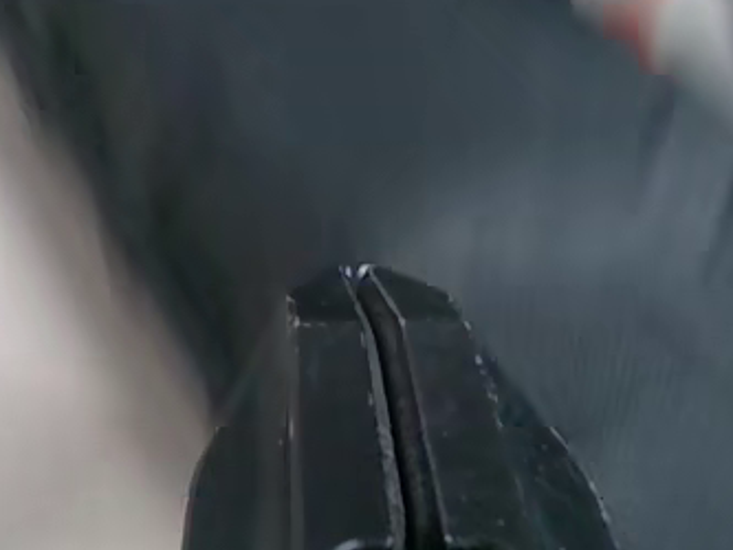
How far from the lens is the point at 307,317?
0.08 meters

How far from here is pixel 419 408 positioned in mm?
69

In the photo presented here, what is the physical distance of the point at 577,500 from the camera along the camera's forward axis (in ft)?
0.22

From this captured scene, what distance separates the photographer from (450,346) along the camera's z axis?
0.08m

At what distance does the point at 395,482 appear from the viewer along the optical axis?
6.3 cm

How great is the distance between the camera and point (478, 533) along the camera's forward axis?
0.196 feet

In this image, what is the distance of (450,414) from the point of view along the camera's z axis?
0.07m
